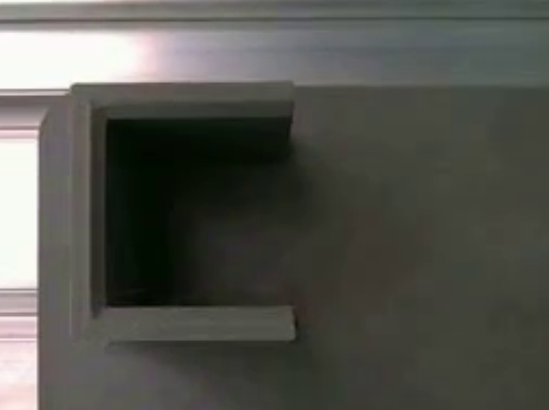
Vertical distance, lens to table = 17.3 cm
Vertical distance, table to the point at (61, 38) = 0.0 cm
